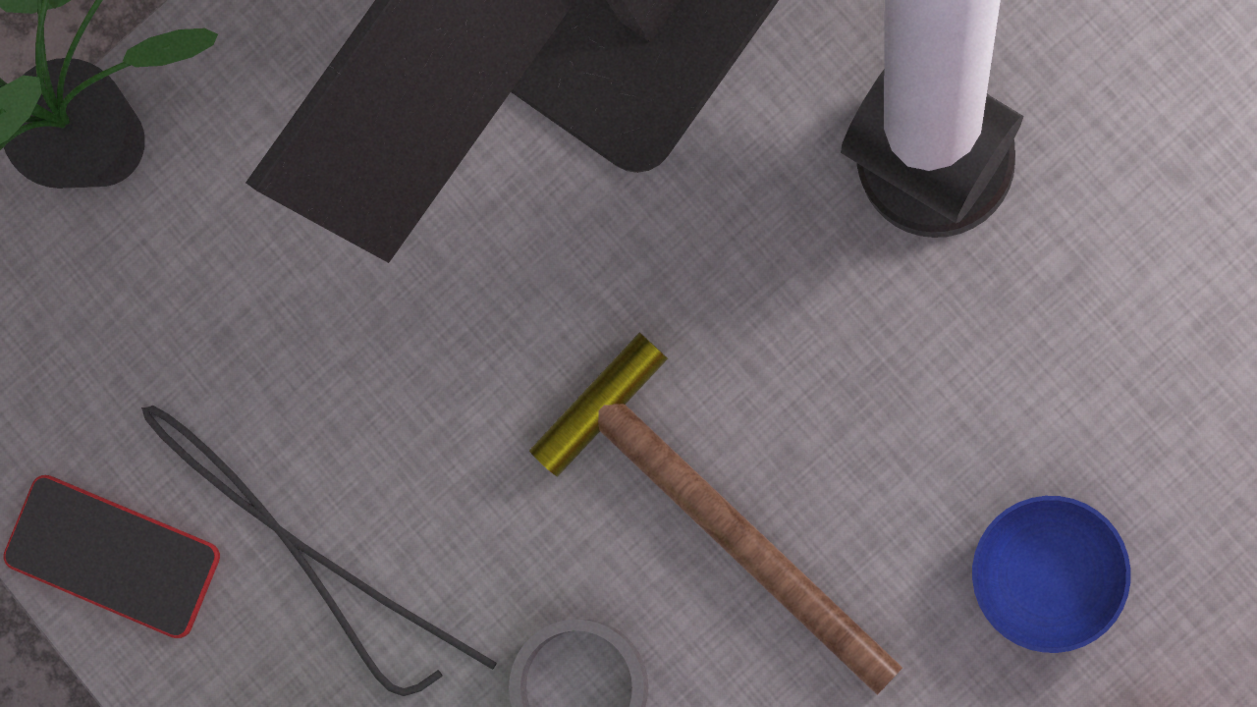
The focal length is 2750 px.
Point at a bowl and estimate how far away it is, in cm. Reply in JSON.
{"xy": [1051, 573], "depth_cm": 182.6}
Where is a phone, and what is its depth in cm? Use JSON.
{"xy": [111, 556], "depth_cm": 191.3}
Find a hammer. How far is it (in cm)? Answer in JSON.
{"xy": [704, 505], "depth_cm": 184.1}
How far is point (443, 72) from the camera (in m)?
1.620
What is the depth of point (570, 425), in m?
1.858
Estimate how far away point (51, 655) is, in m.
2.663
